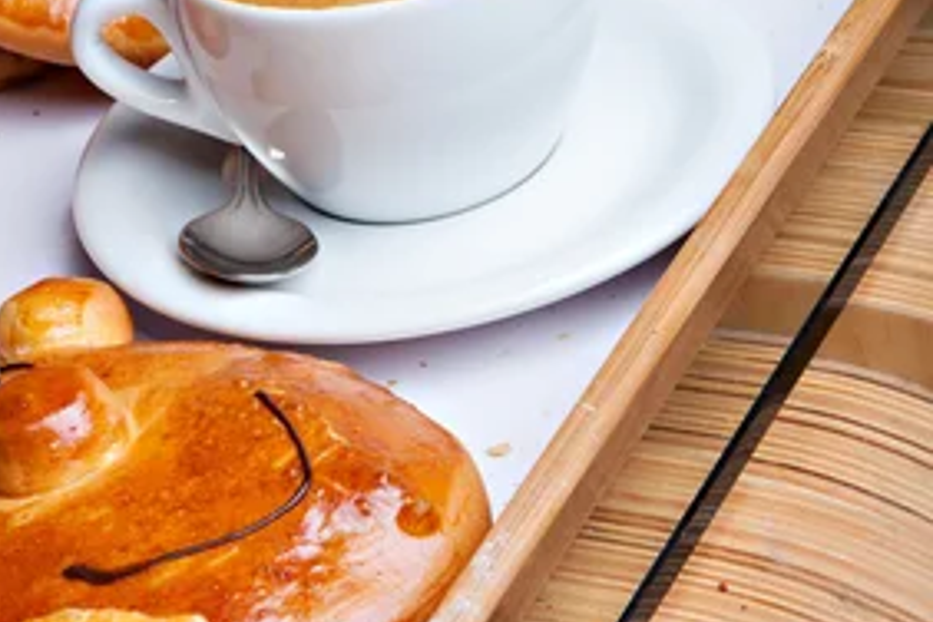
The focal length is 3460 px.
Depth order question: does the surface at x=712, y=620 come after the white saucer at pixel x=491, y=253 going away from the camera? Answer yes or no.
no
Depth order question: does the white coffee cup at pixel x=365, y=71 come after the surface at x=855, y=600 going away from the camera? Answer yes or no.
yes
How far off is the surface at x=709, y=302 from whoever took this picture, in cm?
68.4 centimeters or so.
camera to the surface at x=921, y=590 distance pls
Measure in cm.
Estimated at 62.3 centimeters.
